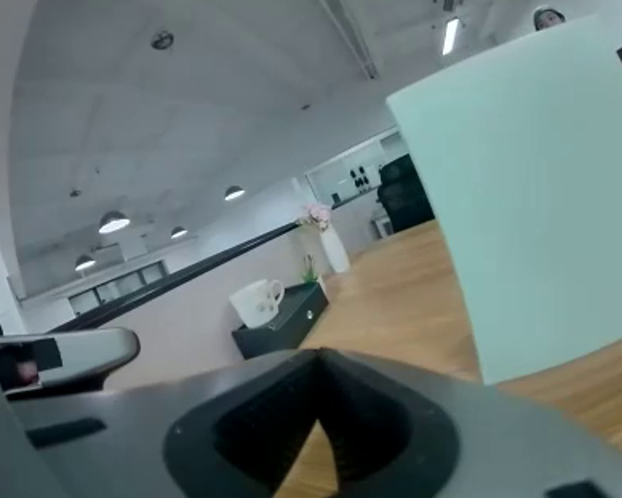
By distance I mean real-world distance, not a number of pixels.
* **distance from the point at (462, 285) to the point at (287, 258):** 69 centimeters
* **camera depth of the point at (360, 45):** 325 centimeters
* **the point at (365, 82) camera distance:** 479 centimeters
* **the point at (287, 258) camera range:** 86 centimeters
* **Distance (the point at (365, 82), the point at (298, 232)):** 555 centimeters
